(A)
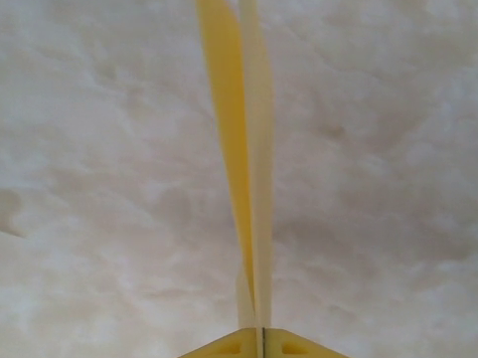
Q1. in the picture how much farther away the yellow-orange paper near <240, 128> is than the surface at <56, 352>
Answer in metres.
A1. 0.054 m

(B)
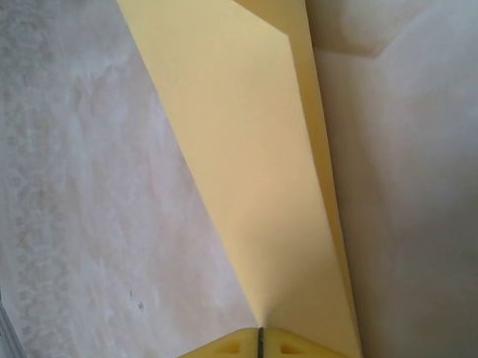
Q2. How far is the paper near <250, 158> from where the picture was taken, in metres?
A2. 0.087 m

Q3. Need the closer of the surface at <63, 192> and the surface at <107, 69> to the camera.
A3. the surface at <107, 69>

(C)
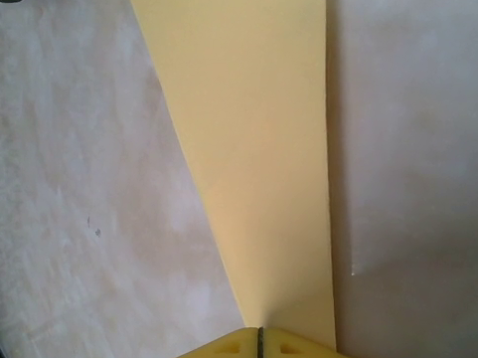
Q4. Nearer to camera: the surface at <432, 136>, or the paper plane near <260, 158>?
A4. the surface at <432, 136>

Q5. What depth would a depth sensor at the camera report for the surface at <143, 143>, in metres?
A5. 0.132 m

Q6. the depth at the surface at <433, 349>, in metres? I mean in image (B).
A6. 0.063 m

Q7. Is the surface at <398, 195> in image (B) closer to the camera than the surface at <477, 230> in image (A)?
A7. yes

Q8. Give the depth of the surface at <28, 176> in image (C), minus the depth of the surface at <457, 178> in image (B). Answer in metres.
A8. 0.173 m

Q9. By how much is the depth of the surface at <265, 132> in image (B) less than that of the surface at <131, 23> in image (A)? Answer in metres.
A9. 0.186 m

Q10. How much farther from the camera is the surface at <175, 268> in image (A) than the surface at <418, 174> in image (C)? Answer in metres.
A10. 0.169 m

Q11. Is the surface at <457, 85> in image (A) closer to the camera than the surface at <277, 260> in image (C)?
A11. no

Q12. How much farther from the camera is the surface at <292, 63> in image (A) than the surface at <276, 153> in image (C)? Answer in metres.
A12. 0.186 m

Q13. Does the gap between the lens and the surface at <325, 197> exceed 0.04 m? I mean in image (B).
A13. yes

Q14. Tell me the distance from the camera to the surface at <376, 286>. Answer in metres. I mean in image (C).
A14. 0.072 m

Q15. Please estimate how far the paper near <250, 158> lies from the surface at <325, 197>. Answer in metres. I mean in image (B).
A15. 0.020 m

